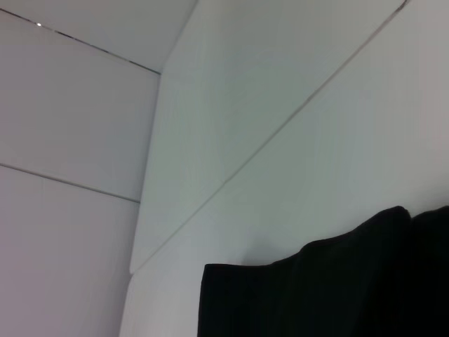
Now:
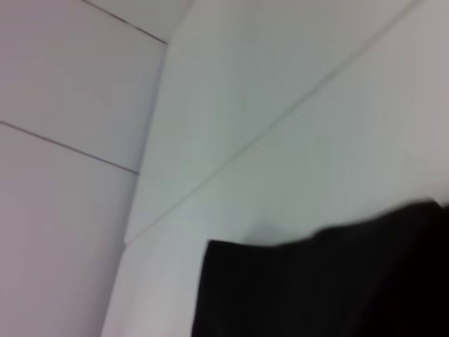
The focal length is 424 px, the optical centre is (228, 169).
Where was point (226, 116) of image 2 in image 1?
[219, 140]
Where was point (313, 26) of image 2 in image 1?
[292, 48]
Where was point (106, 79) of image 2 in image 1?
[103, 113]
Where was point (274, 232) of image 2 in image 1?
[269, 249]
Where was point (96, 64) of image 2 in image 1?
[92, 99]
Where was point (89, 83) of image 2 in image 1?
[86, 119]
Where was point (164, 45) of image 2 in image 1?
[158, 75]
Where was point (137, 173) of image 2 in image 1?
[138, 202]
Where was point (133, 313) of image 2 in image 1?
out of view
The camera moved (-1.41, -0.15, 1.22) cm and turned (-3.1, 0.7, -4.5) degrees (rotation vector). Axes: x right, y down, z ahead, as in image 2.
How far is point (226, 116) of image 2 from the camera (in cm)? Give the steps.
In image 1: (219, 140)
Lens distortion: small
Without the rotation = (219, 140) rotated by (3.1, -0.7, 4.5) degrees = (217, 116)
Disparity in x = 217 - 226 = -9 px, too small to triangulate
Depth by eye ≈ 59.4 cm
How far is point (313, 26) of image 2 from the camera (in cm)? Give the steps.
In image 1: (292, 48)
Lens distortion: small
Without the rotation = (292, 48) rotated by (3.1, -0.7, 4.5) degrees = (298, 28)
Disparity in x = 298 - 313 = -15 px
Pixels from centre = 298 - 228 = 70 px
Depth = (focal length * move right - pixels from centre * move ahead) / disparity = (424 * (-1.41) - 70 * 1.22) / (-15) = (-597.84 - 85.4) / (-15) = -683.24 / (-15) = 45.5 cm
